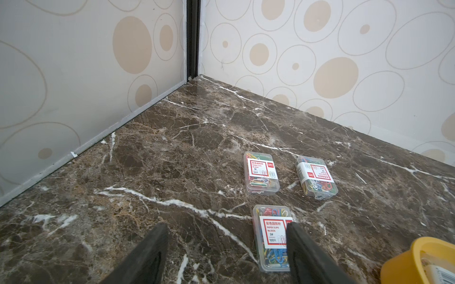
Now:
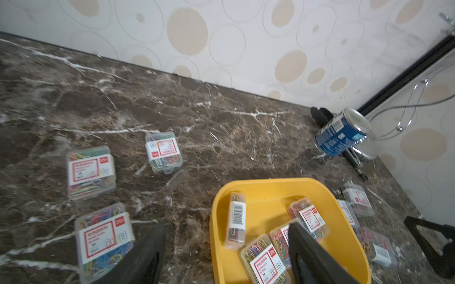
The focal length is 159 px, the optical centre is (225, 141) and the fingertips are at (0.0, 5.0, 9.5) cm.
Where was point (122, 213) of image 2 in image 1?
[290, 217]
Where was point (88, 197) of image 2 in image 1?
[256, 191]
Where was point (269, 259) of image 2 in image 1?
out of view
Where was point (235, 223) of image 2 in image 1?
out of view
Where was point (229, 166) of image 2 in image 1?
[389, 220]
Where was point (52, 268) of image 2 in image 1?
[233, 239]
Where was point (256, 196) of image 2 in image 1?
out of view
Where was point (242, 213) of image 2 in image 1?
out of view
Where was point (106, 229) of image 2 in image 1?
[279, 225]
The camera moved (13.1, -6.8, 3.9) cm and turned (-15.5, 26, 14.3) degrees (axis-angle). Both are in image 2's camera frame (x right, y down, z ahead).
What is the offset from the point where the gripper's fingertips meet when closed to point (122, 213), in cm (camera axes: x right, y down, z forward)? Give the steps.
Same point in image 1: (290, 217)
Lens distortion: small
Corrected for the turn = (290, 217) rotated by (15.5, -26, -14.3) degrees = (222, 158)
Shift in x = 222 - 122 = 100 px
Pixels from centre = 222 - 225 = -3 px
Depth = (focal length × move right - pixels from centre × move ahead) / shift = (159 × 13.1 - (-3) × 3.9) / 100 = (2082.9 - (-11.7)) / 100 = 2094.6 / 100 = 20.9 cm
Right of the camera ≈ -13.6 cm
Down from the camera ≈ 8.9 cm
From the fingertips = (right, down, depth) - fingertips = (-13.6, 8.9, 20.9) - (0.0, 5.0, 9.5) = (-13.6, 3.9, 11.4) cm
Between the fingers? no
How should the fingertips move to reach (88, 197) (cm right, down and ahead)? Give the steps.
Same point in image 1: (256, 191)
Lens distortion: small
Corrected for the turn = (256, 191) rotated by (15.5, -26, -14.3) degrees = (189, 146)
Shift in x = 189 - 88 = 101 px
Pixels from centre = 189 - 225 = -36 px
Depth = (focal length × move right - pixels from centre × move ahead) / shift = (159 × 13.1 - (-36) × 3.9) / 101 = (2082.9 - (-140.4)) / 101 = 2223.3 / 101 = 22.0 cm
Right of the camera ≈ -19.0 cm
Down from the camera ≈ 7.3 cm
From the fingertips = (right, down, depth) - fingertips = (-19.0, 7.3, 22.0) - (0.0, 5.0, 9.5) = (-19.0, 2.3, 12.5) cm
Between the fingers? no
